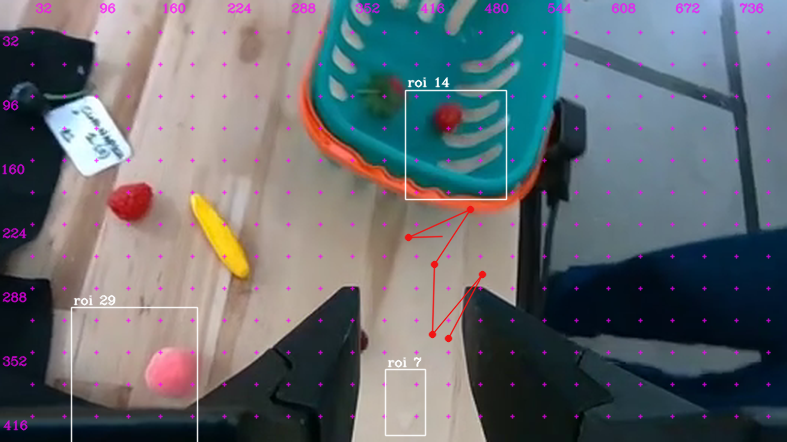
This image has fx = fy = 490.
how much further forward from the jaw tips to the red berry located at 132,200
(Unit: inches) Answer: 8.1 inches
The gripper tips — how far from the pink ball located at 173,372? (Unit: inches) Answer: 9.5 inches
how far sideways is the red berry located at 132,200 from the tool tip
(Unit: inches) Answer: left: 6.7 inches
